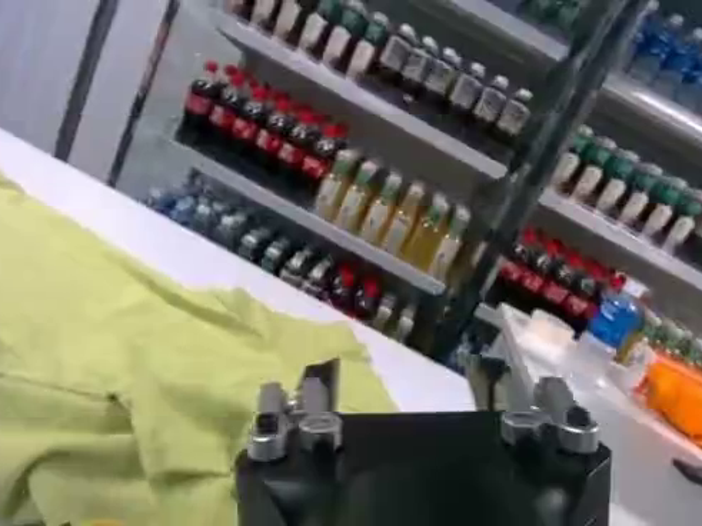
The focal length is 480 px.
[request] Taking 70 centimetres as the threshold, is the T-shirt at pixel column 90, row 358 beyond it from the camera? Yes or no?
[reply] no
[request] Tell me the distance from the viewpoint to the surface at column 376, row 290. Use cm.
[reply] 137.0 centimetres
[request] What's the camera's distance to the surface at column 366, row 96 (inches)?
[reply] 49.0 inches
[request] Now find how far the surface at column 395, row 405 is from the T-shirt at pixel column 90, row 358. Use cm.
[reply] 25.2 centimetres
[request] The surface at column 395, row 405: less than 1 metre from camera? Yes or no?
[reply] yes
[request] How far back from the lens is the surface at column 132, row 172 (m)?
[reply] 1.549 metres
